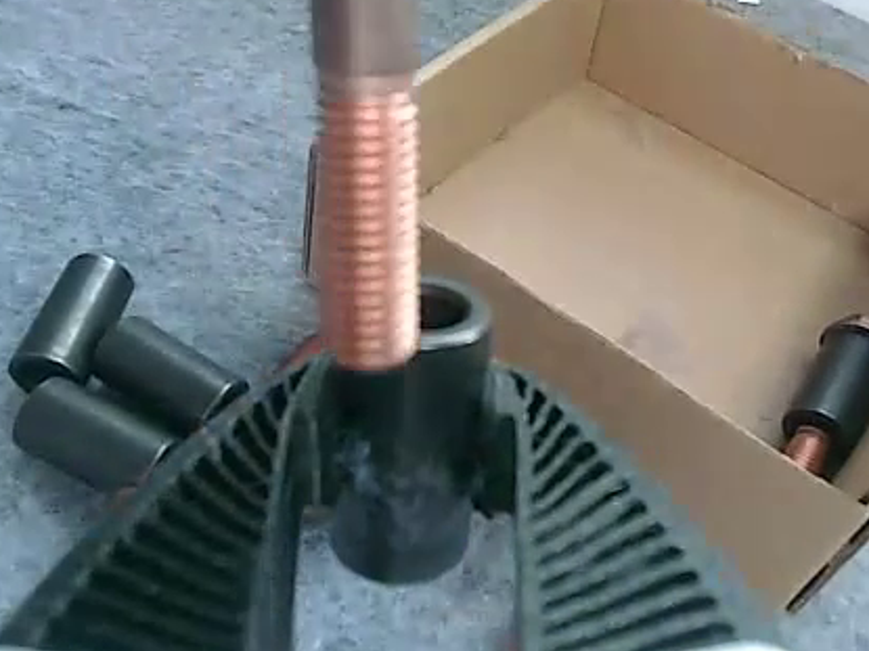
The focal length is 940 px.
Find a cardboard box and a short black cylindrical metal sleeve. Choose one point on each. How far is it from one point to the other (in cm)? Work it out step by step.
Cardboard box: pixel (669, 193), depth ~ 32.1 cm
Short black cylindrical metal sleeve: pixel (86, 302), depth ~ 23.2 cm
Gap in the image plane ~ 16.5 cm
Depth gap = 32.1 - 23.2 = 8.9 cm
Straight-line distance = sqrt(gap in the image plane**2 + depth gap**2) = sqrt(16.5**2 + 8.9**2) = 18.7 cm
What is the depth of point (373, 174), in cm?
8.6
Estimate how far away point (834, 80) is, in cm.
30.6
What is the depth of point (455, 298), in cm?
11.2
